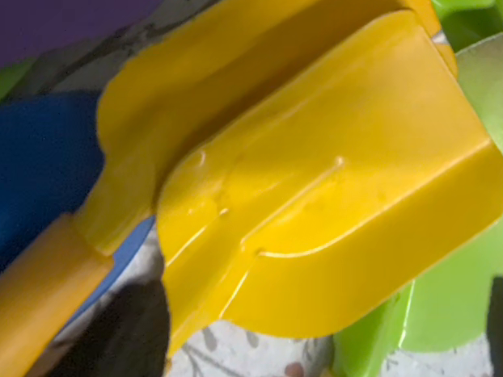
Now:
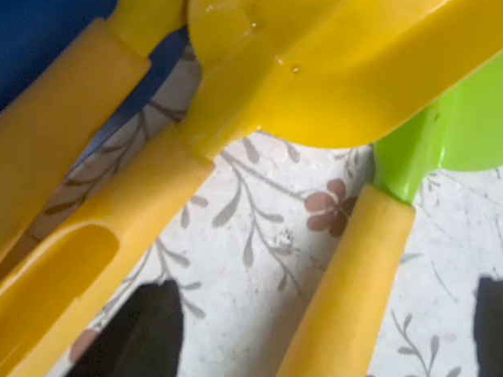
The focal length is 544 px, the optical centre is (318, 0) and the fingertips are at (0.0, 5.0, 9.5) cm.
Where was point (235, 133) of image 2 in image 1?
[198, 320]
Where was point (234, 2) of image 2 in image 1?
[204, 191]
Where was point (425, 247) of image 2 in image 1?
out of view
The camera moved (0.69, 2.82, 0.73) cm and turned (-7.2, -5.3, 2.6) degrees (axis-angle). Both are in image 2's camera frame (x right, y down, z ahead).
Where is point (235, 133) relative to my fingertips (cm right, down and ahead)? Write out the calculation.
Same point in image 1: (198, 320)
Lens distortion: small, but non-square pixels can throw off triangulation
Depth ~ 13.7 cm
Right of the camera ~ -2.1 cm
Down from the camera ~ 3.1 cm
From the fingertips = (right, down, depth) - fingertips = (-2.1, 3.1, 13.7) - (0.0, 5.0, 9.5) = (-2.1, -1.9, 4.2) cm
If I closed now, would that point be between the fingertips? no
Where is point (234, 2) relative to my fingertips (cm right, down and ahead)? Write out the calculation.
Same point in image 1: (204, 191)
Lens distortion: small, but non-square pixels can throw off triangulation
Depth ~ 12.8 cm
Right of the camera = (x - centre x) * depth / focal length = (234 - 318) * 12.8 / 544 = -2.0 cm
Down from the camera = (y - centre y) * depth / focal length = (2 - 0) * 12.8 / 544 = 0.0 cm
From the fingertips = (right, down, depth) - fingertips = (-2.0, 0.0, 12.8) - (0.0, 5.0, 9.5) = (-2.0, -5.0, 3.3) cm
If I closed now, would that point be between the fingertips? no
